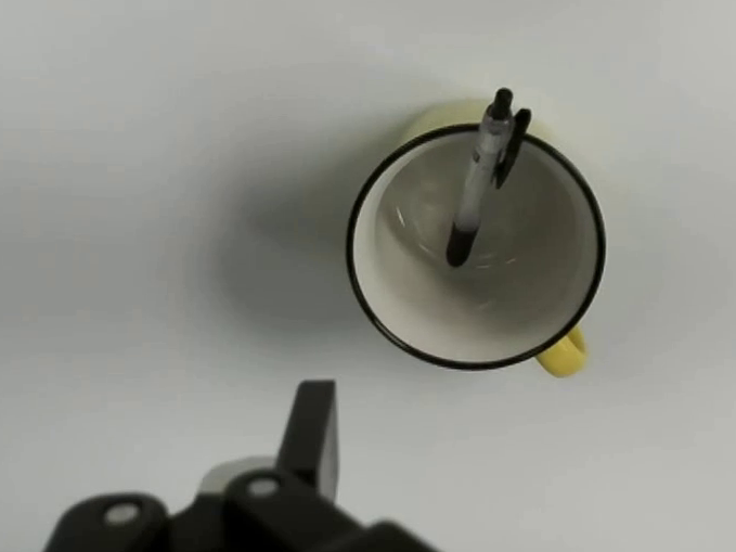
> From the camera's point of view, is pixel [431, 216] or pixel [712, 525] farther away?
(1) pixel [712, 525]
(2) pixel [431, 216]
1
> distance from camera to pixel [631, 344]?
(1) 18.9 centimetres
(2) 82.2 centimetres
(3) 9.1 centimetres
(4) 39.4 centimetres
4
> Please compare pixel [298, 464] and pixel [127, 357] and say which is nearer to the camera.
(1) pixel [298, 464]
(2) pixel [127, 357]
1
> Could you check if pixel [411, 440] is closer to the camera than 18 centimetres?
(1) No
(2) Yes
1
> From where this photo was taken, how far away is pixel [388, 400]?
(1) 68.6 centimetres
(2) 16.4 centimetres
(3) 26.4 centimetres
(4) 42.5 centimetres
4
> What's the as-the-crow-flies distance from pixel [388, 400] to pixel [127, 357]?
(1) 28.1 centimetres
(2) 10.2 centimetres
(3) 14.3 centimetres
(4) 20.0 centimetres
3
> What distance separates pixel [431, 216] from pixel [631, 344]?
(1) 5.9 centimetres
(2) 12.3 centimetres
2
